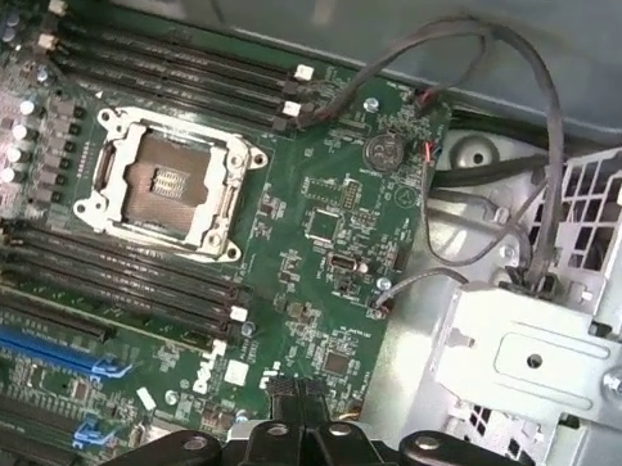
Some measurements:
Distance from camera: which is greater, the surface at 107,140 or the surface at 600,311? surface at 107,140
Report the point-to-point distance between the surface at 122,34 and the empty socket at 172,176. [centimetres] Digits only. 8.9
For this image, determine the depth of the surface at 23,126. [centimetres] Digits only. 28.5
